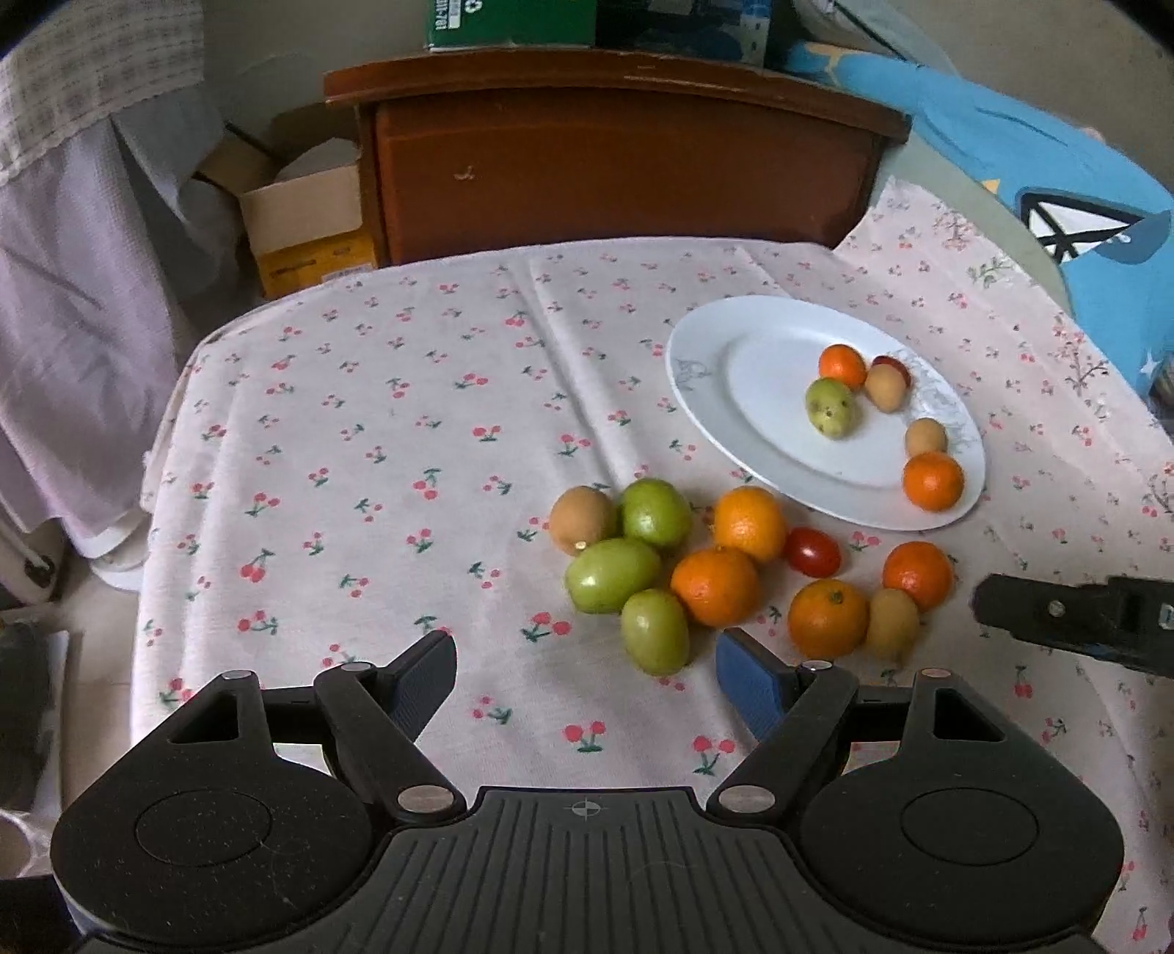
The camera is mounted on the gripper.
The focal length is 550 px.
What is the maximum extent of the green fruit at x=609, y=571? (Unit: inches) 1.3
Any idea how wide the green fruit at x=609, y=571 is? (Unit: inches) 0.9
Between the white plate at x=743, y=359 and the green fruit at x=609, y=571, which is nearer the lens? green fruit
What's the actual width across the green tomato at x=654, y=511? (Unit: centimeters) 2.8
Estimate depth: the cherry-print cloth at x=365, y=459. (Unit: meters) 0.250
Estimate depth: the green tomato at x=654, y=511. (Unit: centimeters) 21.1
